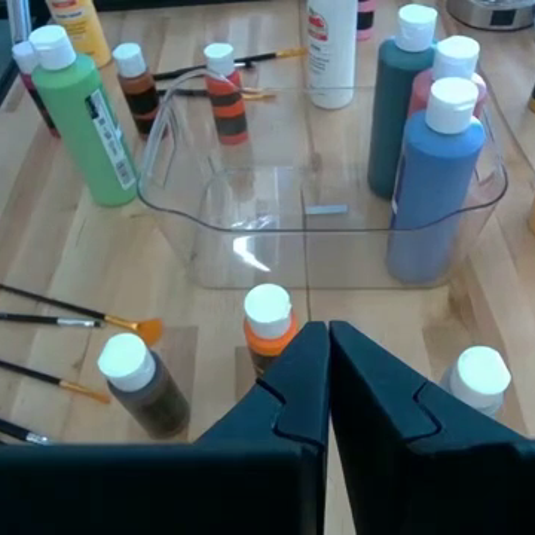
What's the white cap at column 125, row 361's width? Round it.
0.03 m.
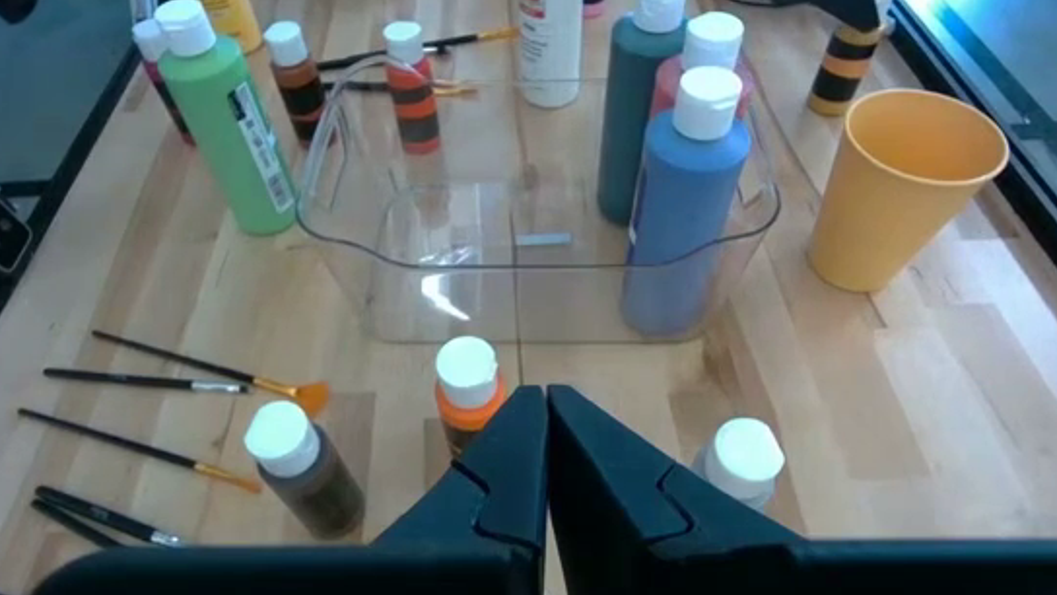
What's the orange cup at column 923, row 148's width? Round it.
0.08 m.
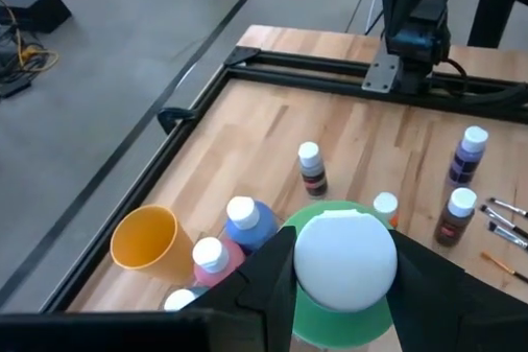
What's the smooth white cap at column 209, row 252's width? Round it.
0.03 m.
